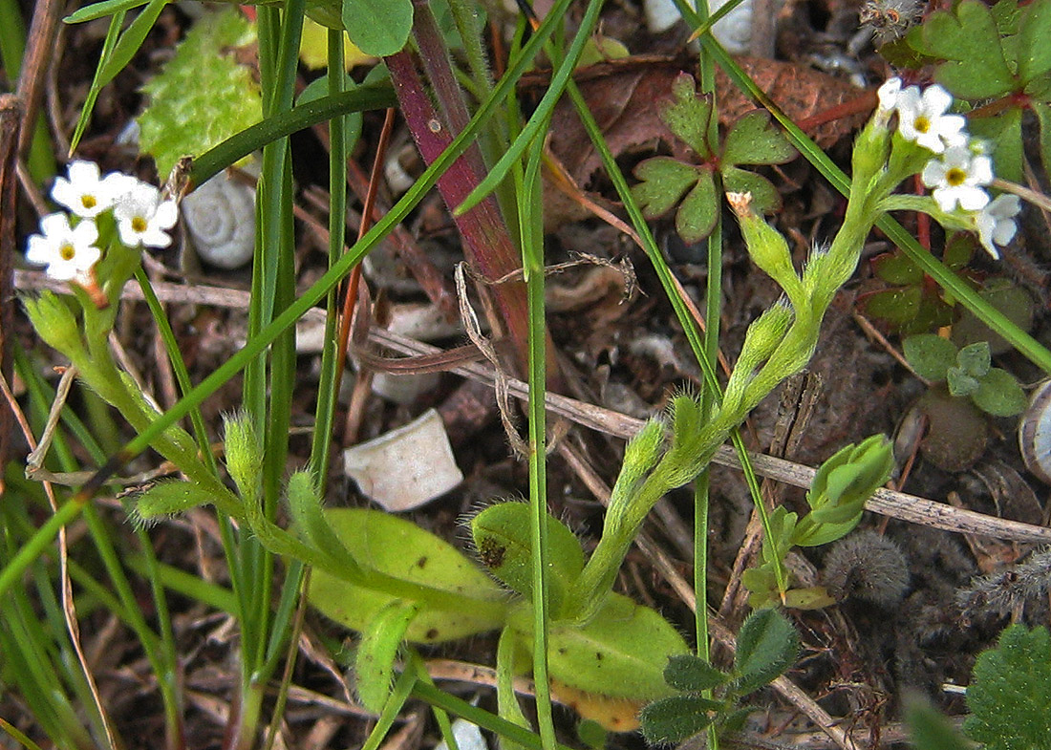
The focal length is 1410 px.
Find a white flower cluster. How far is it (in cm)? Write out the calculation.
Position in the image: (950, 160)
Edges: (893, 77), (1007, 242)
Apparent size = sqrt((1007 - 893)**2 + (242 - 77)**2) = 201 px
Actual size ~ 1.5 cm
Distance from the camera = focal length * actual size / apparent size = 1410 * 1.5 / 201 = 10.5 cm
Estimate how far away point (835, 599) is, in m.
0.12
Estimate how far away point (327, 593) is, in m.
0.13
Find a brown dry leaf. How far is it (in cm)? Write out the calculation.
Position in the image: (653, 85)
Edges: (552, 119), (861, 92)
Apparent size = sqrt((861 - 552)**2 + (119 - 92)**2) = 310 px
Actual size ~ 3.0 cm
Distance from the camera = focal length * actual size / apparent size = 1410 * 3.0 / 310 = 13.6 cm
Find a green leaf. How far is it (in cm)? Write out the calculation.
Position in the image: (403, 566)
Edges: (315, 569), (503, 615)
Apparent size = sqrt((503 - 315)**2 + (615 - 569)**2) = 194 px
Actual size ~ 1.8 cm
Distance from the camera = focal length * actual size / apparent size = 1410 * 1.8 / 194 = 13.1 cm
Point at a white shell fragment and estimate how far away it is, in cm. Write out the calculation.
Position in the image: (405, 464)
Edges: (353, 478), (452, 452)
Apparent size = sqrt((452 - 353)**2 + (478 - 452)**2) = 102 px
Actual size ~ 1.0 cm
Distance from the camera = focal length * actual size / apparent size = 1410 * 1.0 / 102 = 13.8 cm
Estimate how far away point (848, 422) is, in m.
0.13
